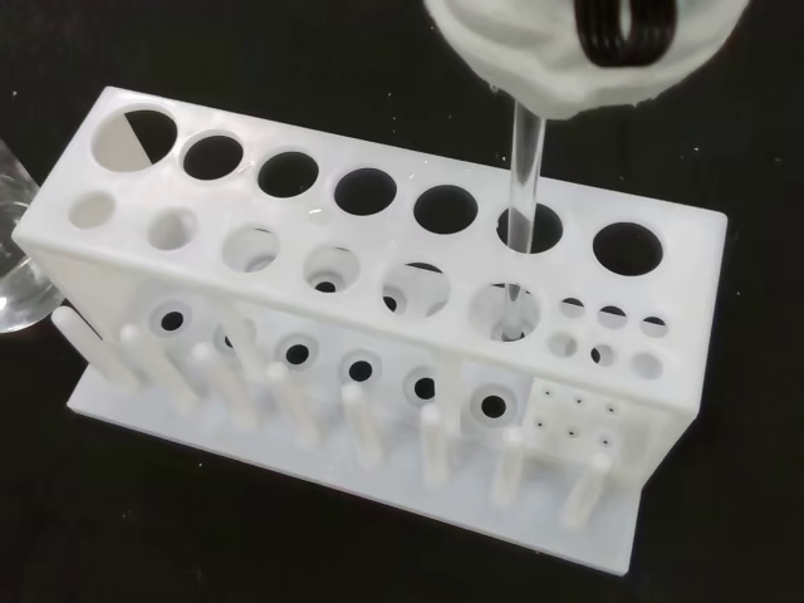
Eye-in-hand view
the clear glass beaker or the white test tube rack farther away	clear glass beaker
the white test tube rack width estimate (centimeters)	13.4
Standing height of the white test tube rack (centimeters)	9.1
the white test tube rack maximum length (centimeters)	22.7
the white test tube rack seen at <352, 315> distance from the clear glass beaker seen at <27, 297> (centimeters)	17.6
